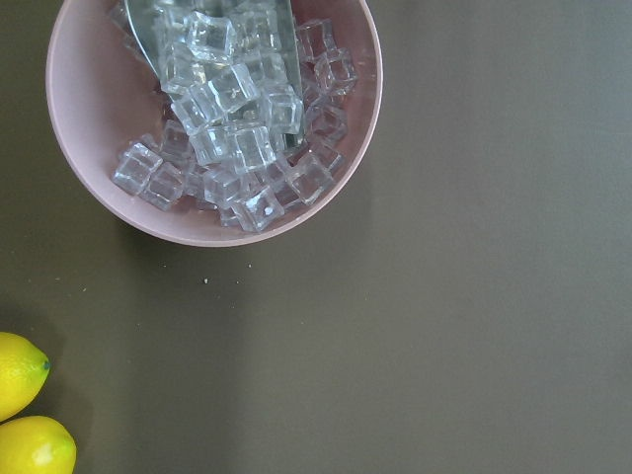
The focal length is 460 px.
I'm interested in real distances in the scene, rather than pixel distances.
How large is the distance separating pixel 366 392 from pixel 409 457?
0.204ft

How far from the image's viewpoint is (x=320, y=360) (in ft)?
1.20

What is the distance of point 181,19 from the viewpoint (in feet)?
0.90

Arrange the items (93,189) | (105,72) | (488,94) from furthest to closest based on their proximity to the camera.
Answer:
(488,94), (105,72), (93,189)

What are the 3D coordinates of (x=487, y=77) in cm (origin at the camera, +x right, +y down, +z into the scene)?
(13.4, -12.4, 35.9)

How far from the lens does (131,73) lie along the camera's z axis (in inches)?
12.97

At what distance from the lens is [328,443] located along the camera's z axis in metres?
0.36

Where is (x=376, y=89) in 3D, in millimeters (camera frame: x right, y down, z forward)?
(35, -86, 268)

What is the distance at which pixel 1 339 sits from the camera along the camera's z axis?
336 millimetres

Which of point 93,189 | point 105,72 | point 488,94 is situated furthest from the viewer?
point 488,94

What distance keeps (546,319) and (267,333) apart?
222 millimetres

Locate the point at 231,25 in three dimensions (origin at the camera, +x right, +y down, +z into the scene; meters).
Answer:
(-0.051, -0.125, 0.271)

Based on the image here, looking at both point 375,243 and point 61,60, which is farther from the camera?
point 375,243

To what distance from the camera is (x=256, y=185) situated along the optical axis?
0.29 meters

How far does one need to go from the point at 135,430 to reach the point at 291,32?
323mm

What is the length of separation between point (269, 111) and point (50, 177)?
0.691 ft

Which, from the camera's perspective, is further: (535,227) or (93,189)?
(535,227)

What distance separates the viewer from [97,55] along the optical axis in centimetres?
30.0

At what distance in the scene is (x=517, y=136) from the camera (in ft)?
1.18

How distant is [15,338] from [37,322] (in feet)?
0.09

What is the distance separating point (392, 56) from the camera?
36.1 centimetres

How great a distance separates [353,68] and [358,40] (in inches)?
0.90

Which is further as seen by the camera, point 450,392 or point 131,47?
point 450,392
